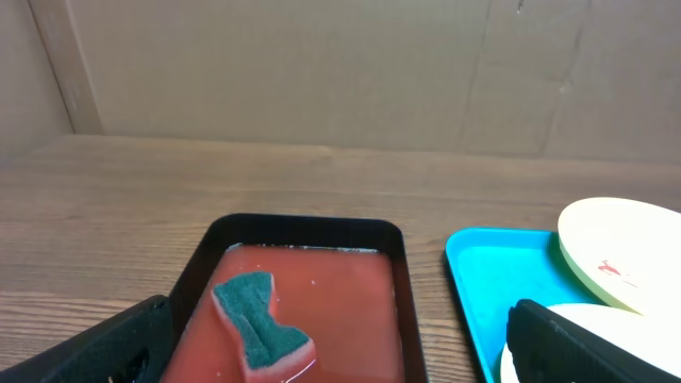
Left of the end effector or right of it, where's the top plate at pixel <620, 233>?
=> right
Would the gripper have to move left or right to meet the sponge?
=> left
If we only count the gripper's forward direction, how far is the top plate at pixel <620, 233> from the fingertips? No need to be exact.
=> about 254 mm
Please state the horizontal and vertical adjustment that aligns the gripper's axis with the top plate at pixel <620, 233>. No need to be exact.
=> right: 313 mm and down: 138 mm
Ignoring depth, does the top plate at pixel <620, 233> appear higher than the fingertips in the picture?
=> yes
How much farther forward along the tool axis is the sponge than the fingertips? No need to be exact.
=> about 88 mm
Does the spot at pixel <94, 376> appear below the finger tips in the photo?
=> yes
